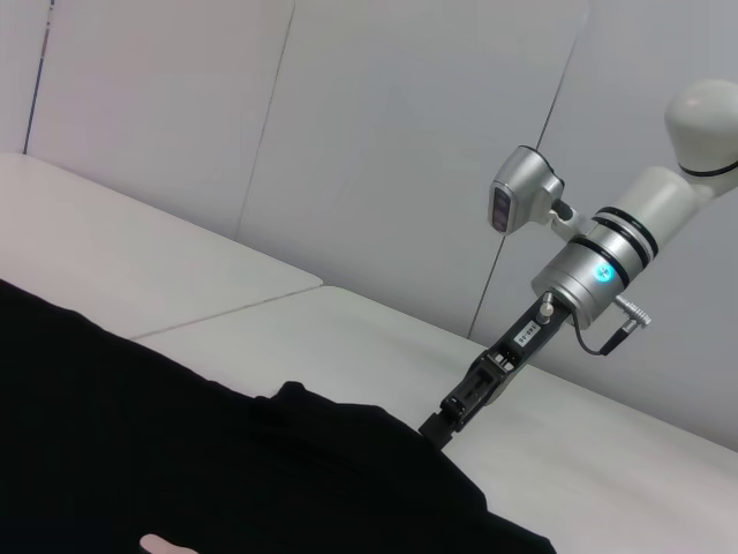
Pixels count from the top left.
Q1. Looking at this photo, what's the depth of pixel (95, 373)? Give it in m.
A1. 0.502 m

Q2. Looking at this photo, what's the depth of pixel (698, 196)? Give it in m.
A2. 0.542 m

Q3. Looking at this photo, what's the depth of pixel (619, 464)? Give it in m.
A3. 0.634 m

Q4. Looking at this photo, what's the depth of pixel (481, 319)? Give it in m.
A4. 0.886 m

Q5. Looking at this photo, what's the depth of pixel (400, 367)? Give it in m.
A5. 0.707 m

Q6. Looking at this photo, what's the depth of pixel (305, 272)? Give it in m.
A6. 0.933 m

